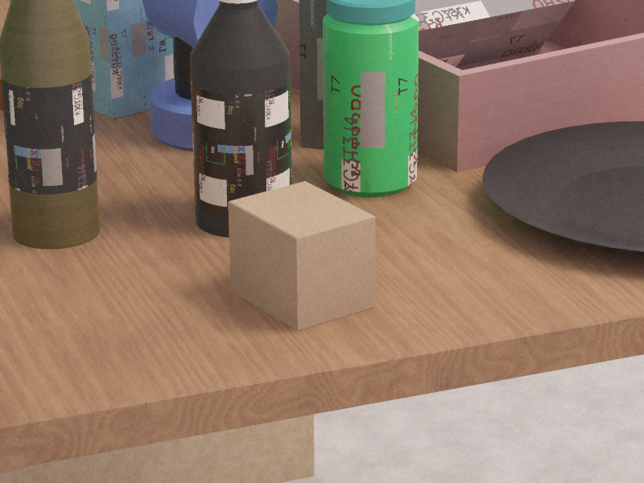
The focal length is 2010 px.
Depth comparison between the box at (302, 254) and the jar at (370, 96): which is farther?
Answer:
I'd go with the jar.
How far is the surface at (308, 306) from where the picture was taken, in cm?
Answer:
It's about 124cm away.
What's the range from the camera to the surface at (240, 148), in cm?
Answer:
Looks like 135cm.
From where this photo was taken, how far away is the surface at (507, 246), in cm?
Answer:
About 136cm from the camera.
